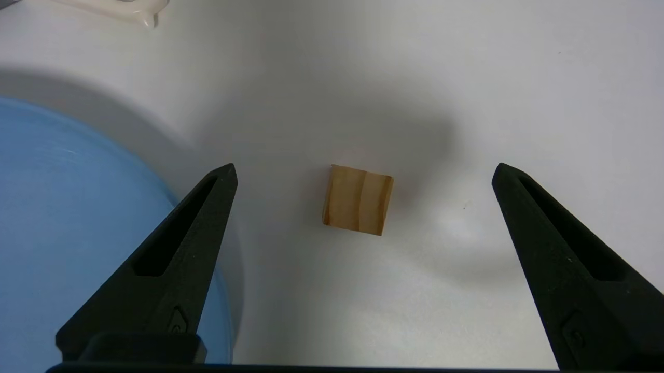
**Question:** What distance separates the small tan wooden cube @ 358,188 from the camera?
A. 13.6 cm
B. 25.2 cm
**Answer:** A

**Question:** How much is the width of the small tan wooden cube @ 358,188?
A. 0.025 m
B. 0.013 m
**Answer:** A

